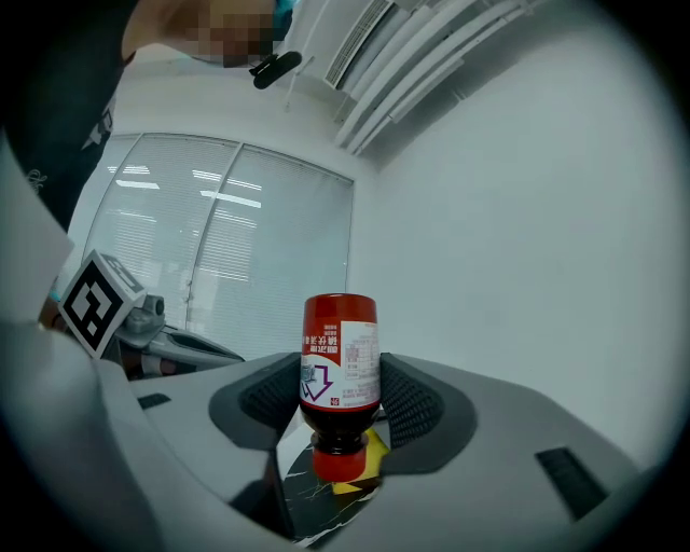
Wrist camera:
### What distance is pixel (266, 413) from the camera at?
6.3 cm

### Pixel (477, 306) to the bottle at (340, 372), how far?
81.7 cm

### Checking: how far is the bottle at (340, 372) from my camera right now?
8.3 cm

### Work out which of pixel (477, 306) and pixel (346, 146) is closer to the camera.
Pixel (477, 306)

### How far does pixel (417, 377) lie from the point of view of this shot?
6.7 cm

### I need to know which of pixel (480, 166) and pixel (292, 306) is farther from the camera.
Pixel (292, 306)

### So how far away from us is pixel (314, 332) in this picture?
9.3 cm

